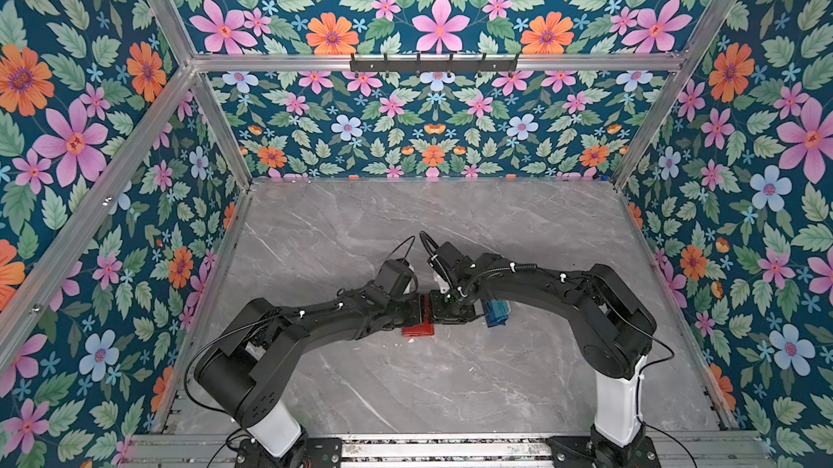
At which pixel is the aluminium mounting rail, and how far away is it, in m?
(380, 460), 0.769 m
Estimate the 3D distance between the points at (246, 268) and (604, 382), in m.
0.87
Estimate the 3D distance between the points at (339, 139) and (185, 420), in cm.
78.0
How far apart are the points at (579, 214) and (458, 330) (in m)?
0.52
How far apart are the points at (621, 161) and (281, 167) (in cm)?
105.9
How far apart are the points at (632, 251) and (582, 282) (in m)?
0.63
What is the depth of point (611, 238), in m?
1.09
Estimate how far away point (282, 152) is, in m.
1.19
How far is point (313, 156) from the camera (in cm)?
120.3
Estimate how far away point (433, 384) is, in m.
0.85
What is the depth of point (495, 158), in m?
1.20
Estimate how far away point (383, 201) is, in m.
1.18
